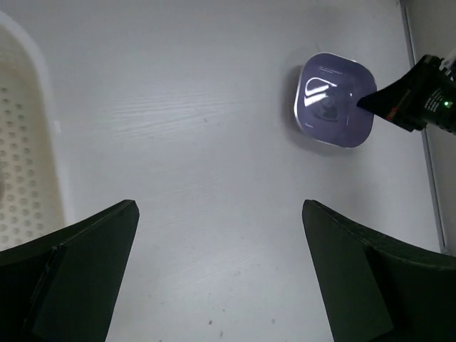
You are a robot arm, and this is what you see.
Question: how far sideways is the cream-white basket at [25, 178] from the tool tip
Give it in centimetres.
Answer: Probably 21.2 centimetres to the left.

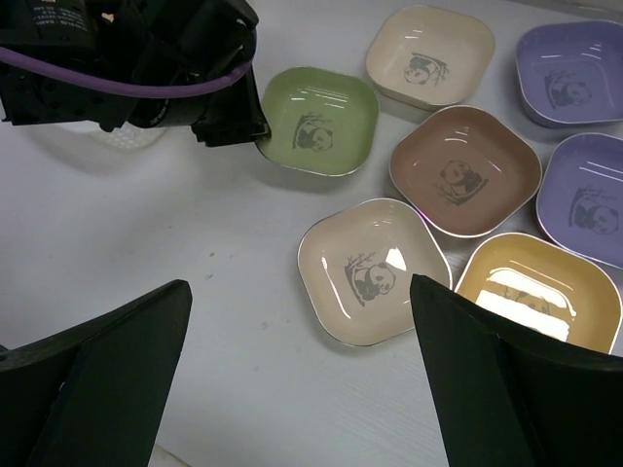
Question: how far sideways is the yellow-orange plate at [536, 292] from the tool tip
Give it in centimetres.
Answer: Probably 23.7 centimetres to the right.

